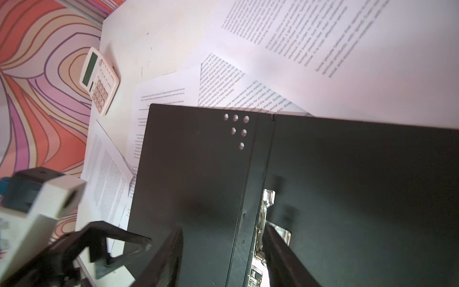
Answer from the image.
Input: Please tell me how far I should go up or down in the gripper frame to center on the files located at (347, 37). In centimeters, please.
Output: Move the gripper 10.2cm up.
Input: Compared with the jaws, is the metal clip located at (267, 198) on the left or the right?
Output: Going by the photo, right.
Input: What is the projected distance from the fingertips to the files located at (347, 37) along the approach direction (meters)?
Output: 0.103m along the approach axis.
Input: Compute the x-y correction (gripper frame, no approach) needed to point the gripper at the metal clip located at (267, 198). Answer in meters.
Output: Move the gripper 0.051m right and 0.039m down.
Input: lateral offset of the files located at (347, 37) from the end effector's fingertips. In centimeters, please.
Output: That's 11.4cm right.
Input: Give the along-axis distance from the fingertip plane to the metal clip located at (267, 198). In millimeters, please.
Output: Still 65mm.
